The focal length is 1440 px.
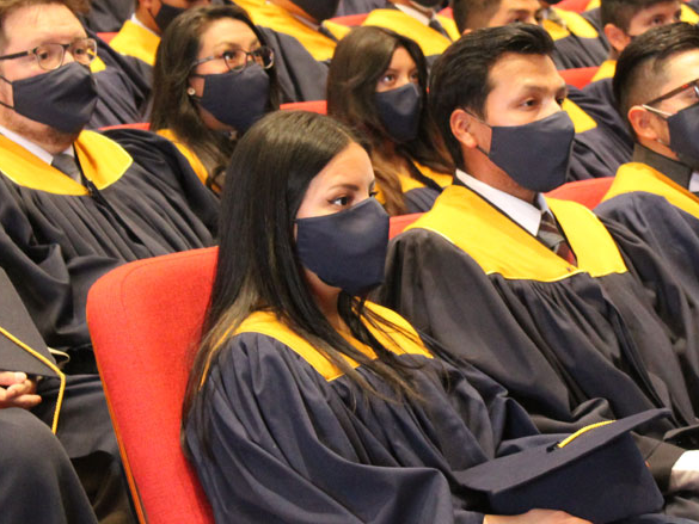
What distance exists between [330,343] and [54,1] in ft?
4.27

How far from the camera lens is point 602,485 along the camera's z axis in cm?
207

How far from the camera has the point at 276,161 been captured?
2.25 metres

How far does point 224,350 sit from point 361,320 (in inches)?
10.6

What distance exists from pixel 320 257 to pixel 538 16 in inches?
115

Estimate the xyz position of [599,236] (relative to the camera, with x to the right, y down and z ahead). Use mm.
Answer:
(479, -48, 2745)

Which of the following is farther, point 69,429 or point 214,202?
point 214,202

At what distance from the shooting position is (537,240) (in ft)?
8.78

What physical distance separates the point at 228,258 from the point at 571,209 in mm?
813

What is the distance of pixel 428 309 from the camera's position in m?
2.48

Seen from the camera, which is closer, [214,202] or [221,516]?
[221,516]

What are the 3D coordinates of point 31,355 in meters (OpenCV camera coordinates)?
(-0.52, 0.15, 2.43)

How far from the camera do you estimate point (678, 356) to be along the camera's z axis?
105 inches

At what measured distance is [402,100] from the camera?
11.7 feet

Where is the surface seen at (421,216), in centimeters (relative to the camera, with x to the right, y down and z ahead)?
(13, -8, 269)

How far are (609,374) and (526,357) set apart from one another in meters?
0.18

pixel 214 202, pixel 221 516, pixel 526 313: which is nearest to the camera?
pixel 221 516

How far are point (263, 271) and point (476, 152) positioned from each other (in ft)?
2.20

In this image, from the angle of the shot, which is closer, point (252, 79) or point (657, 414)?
point (657, 414)

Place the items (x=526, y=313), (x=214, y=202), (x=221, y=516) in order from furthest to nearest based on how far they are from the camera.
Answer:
(x=214, y=202)
(x=526, y=313)
(x=221, y=516)

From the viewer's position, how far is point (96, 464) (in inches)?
103

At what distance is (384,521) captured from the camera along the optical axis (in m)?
2.03

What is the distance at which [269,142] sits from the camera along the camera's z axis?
88.9 inches
